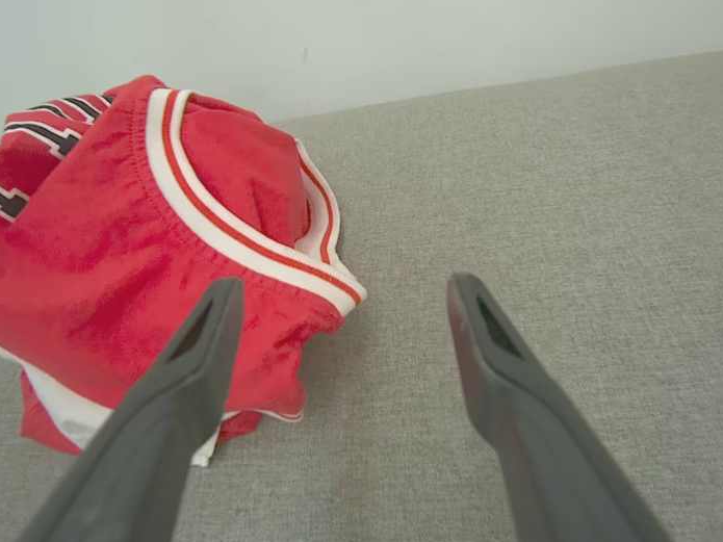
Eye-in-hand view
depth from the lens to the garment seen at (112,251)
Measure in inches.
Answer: 7.8 in
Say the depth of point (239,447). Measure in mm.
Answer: 214 mm
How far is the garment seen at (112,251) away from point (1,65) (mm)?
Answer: 565 mm
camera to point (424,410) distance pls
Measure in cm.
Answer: 20.9 cm
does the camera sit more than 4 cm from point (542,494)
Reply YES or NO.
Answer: YES
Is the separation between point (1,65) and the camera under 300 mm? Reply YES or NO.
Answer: NO
